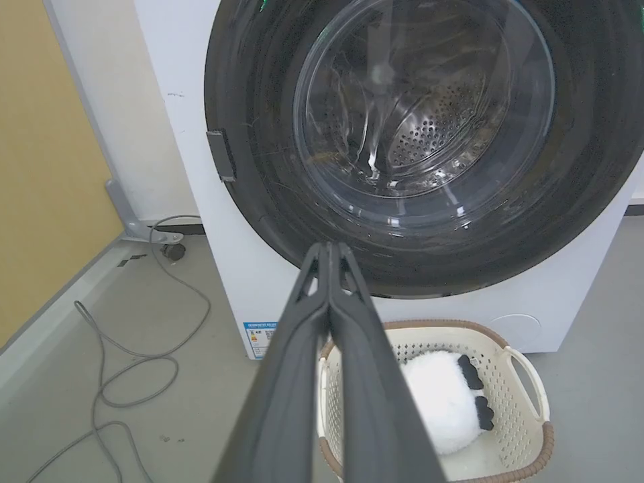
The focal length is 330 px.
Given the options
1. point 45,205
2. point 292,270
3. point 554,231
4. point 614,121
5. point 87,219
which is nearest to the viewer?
point 614,121

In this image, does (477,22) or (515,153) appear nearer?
(477,22)

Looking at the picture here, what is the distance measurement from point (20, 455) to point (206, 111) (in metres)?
0.727

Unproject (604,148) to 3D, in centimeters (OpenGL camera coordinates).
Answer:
(31.5, 10.4, -34.1)

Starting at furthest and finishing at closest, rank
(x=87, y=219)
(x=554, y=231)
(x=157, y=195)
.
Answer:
(x=157, y=195)
(x=87, y=219)
(x=554, y=231)

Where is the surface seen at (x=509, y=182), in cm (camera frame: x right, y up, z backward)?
(25.1, 7.9, -42.5)

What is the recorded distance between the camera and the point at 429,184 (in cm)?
47.0

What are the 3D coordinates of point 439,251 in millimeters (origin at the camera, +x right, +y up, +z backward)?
(165, -14, -457)

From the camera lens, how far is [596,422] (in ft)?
1.721

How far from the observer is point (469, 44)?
35.4 cm

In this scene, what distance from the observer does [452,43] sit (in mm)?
357

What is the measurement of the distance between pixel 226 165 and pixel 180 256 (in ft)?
2.505

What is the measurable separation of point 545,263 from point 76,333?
3.466 feet

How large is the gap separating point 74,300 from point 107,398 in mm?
371

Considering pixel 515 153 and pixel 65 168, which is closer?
pixel 515 153

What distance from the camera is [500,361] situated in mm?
503

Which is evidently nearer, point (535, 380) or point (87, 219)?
point (535, 380)

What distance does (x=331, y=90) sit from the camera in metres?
0.401

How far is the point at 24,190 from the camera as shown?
76.3cm

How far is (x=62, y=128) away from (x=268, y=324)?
77.1cm

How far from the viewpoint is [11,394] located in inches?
28.08

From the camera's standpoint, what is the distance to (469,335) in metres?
0.540

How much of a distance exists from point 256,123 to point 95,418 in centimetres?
66.4
